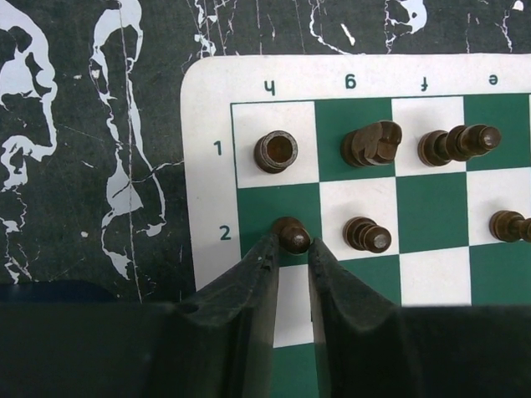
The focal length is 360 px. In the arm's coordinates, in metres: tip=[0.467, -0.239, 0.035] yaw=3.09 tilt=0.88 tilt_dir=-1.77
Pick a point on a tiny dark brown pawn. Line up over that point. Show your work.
Tiny dark brown pawn: pixel (293, 234)
Going straight down, the gripper lands at: (292, 243)
Gap right in the image: about 0.000 m
Gap up in the image: about 0.004 m
Image right, in the arm's axes = (cos(yaw), sin(yaw)) = (cos(3.09), sin(3.09)) = (-0.999, 0.052)
Image up, in the arm's axes = (-sin(yaw), cos(yaw)) = (-0.052, -0.999)
Move = gap right * image right + gap up * image up = 0.000 * (-0.999, 0.052) + 0.004 * (-0.052, -0.999) = (0.000, -0.004) m
Goal = tip + move = (0.467, -0.239) + (0.000, -0.004) = (0.467, -0.243) m
Distance to move = sqrt(0.000^2 + (-0.004)^2) = 0.004 m
Lined up to begin with (within 0.02 m)? 0.004 < 0.02, so yes
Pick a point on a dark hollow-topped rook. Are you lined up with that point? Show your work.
Dark hollow-topped rook: pixel (276, 151)
Going straight down, the gripper lands at: (292, 243)
Gap right in the image: about -0.008 m
Gap up in the image: about 0.036 m
Image right, in the arm's axes = (cos(yaw), sin(yaw)) = (cos(3.09), sin(3.09)) = (-0.999, 0.052)
Image up, in the arm's axes = (-sin(yaw), cos(yaw)) = (-0.052, -0.999)
Move = gap right * image right + gap up * image up = -0.008 * (-0.999, 0.052) + 0.036 * (-0.052, -0.999) = (0.006, -0.036) m
Goal = tip + move = (0.467, -0.239) + (0.006, -0.036) = (0.473, -0.275) m
Distance to move = sqrt(0.006^2 + (-0.036)^2) = 0.036 m
Lined up (within 0.02 m)? 0.036 >= 0.02, so no
